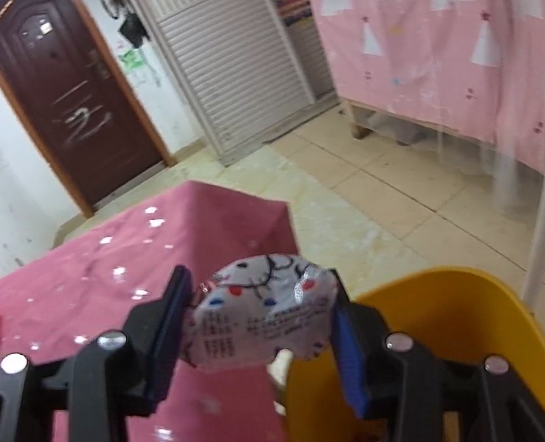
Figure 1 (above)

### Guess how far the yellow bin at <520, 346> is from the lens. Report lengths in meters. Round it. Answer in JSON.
{"answer_m": 0.21}

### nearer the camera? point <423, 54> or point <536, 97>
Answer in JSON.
{"answer": "point <536, 97>"}

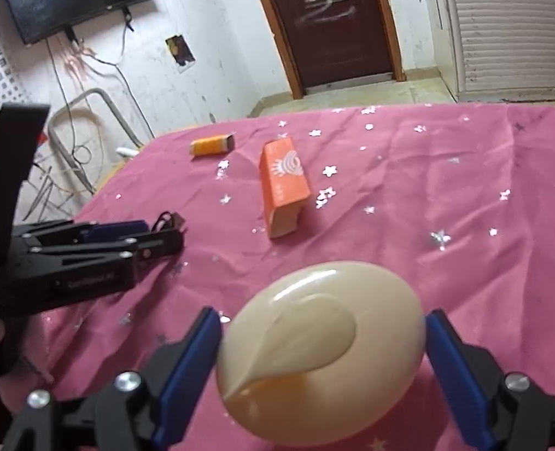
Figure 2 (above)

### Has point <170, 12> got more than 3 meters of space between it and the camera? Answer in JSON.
{"answer": false}

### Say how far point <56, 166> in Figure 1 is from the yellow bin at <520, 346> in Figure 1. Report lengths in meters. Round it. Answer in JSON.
{"answer_m": 2.86}

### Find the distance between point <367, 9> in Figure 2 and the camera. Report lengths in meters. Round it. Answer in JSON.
{"answer_m": 2.05}

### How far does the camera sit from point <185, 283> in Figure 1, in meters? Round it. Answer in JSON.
{"answer_m": 0.11}

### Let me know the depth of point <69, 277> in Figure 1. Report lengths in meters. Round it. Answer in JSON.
{"answer_m": 0.31}

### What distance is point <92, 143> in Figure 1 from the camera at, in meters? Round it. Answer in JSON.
{"answer_m": 2.38}

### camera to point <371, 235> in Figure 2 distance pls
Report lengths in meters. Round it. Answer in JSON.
{"answer_m": 0.19}

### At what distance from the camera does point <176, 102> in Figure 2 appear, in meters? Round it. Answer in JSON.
{"answer_m": 1.68}

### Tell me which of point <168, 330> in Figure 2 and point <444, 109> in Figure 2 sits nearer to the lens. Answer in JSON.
{"answer": "point <168, 330> in Figure 2"}

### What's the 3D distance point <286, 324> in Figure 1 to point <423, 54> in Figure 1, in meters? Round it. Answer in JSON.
{"answer_m": 1.27}

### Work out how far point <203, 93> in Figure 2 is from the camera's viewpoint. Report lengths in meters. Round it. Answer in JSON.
{"answer_m": 1.93}

